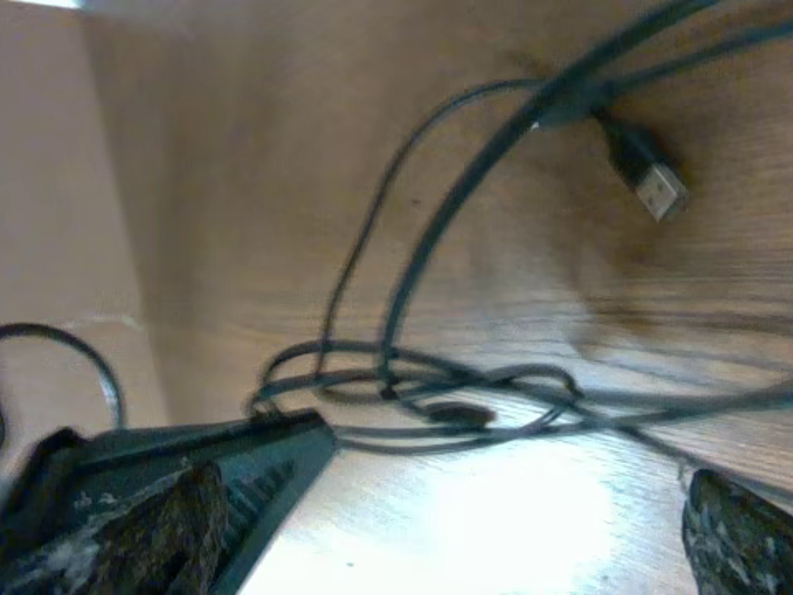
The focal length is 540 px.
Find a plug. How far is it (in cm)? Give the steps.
Position in the image: (638, 156)
Edge pixels: (609, 112), (674, 214)
Apparent size = sqrt((674 - 609)^2 + (214 - 112)^2) = 121 px
Real size ≈ 4.3 cm
Depth = focal length * real size / apparent size = 540 * 4.3 / 121 = 19.2 cm
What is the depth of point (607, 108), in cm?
18.8
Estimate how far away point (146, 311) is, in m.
0.74
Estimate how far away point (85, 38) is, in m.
0.70
